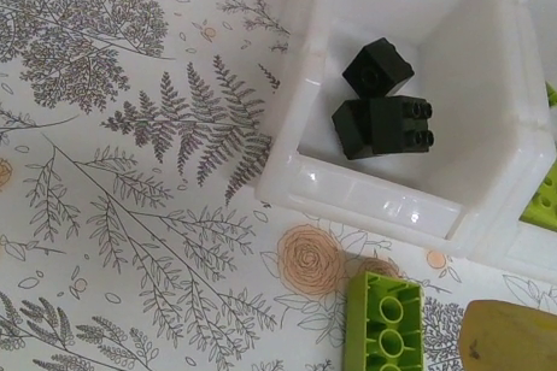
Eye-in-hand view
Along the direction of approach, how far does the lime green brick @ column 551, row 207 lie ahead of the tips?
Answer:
roughly 0.171 m
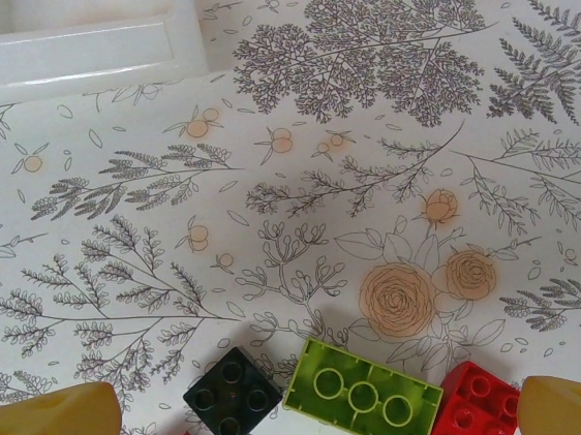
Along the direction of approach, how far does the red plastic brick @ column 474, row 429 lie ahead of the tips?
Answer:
roughly 0.054 m
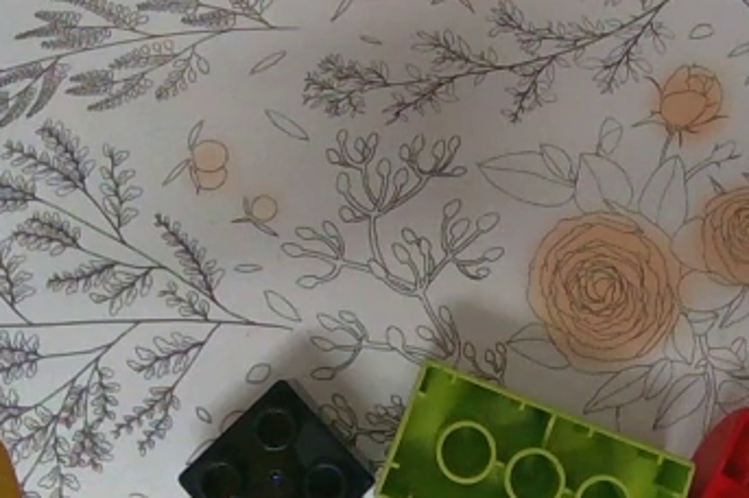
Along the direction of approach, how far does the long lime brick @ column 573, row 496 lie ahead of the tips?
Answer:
roughly 0.069 m
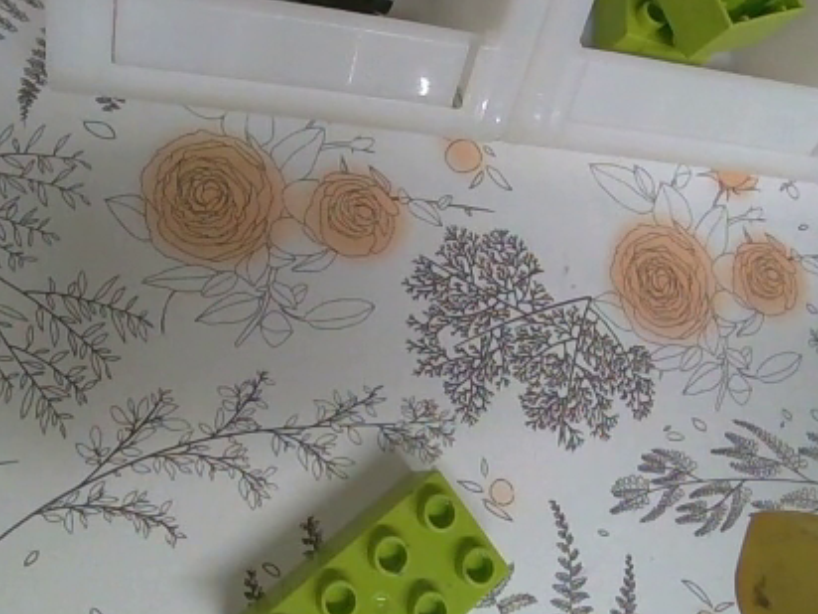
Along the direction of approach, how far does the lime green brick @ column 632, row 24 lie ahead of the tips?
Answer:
roughly 0.188 m
